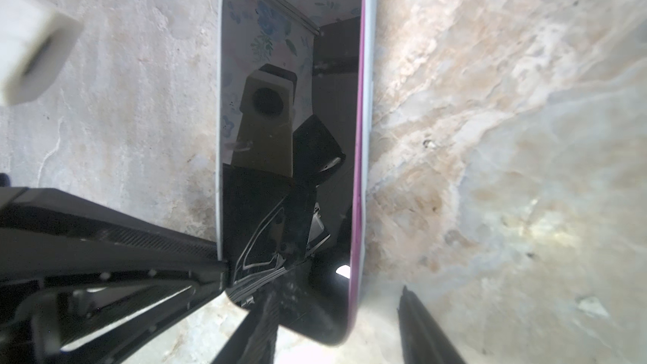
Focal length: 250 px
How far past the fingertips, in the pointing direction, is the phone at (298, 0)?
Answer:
about 6.4 centimeters
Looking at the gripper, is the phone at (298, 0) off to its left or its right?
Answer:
left
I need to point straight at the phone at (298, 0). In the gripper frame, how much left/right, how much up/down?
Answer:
left 1.5 centimeters, up 9.6 centimeters
